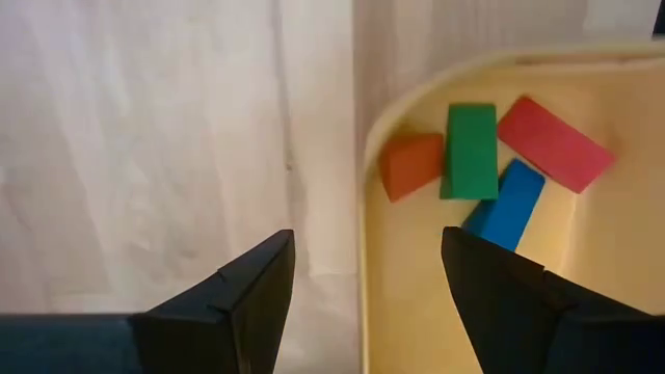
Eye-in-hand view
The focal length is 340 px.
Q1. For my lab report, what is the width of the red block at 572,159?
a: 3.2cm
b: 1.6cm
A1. a

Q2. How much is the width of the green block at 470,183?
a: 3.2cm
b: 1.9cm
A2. a

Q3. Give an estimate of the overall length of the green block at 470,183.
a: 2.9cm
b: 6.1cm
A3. b

